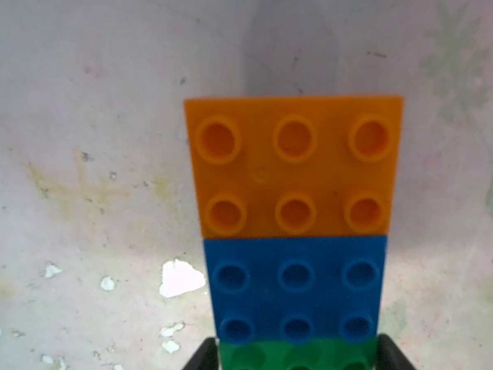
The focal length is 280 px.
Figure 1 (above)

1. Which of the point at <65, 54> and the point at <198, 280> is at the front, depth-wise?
the point at <65, 54>
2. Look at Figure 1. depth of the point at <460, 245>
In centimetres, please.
~10.2 cm
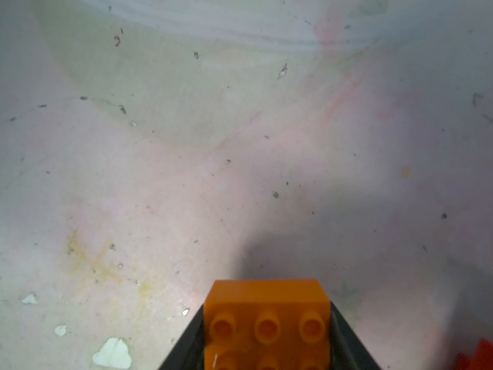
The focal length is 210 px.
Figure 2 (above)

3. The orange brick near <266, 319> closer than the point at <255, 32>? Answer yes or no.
yes
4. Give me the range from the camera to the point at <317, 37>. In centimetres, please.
~11.2 cm
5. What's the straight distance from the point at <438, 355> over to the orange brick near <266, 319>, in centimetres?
~12.2 cm
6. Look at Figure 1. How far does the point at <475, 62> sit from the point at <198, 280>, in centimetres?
~13.0 cm
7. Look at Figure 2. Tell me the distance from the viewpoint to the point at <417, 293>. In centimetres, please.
~10.8 cm
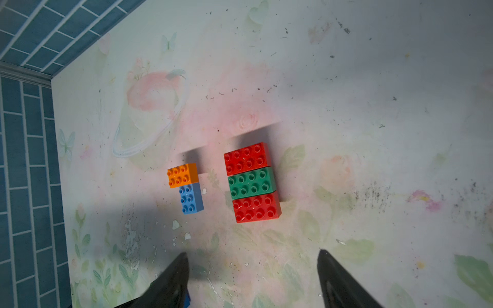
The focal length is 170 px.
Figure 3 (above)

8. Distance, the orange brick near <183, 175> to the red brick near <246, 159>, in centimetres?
~12.1 cm
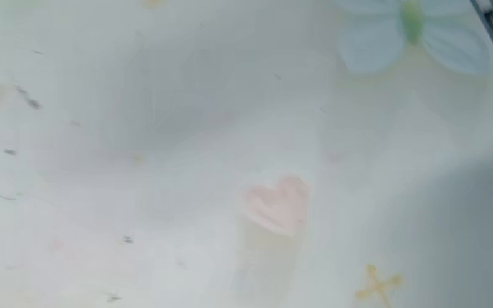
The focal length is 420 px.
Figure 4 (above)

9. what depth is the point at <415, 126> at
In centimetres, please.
~28.4 cm
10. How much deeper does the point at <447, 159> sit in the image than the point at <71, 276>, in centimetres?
~5.4 cm
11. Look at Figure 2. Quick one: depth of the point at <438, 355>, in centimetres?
~10.7 cm
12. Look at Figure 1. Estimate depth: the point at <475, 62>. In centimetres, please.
~8.1 cm
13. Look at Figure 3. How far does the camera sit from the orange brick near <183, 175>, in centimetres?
~29.4 cm
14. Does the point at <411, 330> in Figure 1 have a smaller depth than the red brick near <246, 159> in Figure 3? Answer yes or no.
yes
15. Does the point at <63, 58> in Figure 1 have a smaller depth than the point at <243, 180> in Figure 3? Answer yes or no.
yes
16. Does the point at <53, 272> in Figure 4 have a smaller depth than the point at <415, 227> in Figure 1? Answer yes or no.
no
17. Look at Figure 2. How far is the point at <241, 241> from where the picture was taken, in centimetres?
~11.5 cm
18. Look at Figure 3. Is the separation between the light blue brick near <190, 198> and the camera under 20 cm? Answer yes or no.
no
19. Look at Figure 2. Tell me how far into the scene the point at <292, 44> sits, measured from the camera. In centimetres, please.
~11.3 cm
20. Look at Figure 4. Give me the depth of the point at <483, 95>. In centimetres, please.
~29.6 cm
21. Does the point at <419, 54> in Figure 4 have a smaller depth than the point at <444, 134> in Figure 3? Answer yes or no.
no
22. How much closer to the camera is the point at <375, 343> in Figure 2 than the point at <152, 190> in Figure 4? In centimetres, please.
13.9 cm
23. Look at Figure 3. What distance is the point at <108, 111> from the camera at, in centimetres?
~45.1 cm
